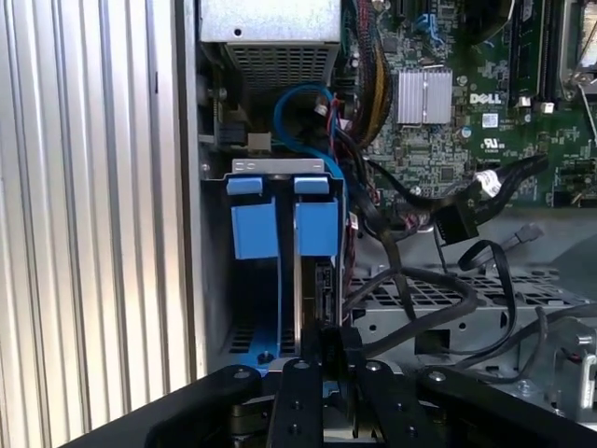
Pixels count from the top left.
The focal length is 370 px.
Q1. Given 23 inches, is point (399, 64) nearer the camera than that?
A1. yep

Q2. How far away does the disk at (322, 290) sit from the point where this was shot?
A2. 7.5 inches

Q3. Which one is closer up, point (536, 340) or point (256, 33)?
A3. point (256, 33)

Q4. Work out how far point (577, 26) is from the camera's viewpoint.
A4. 11.8 inches

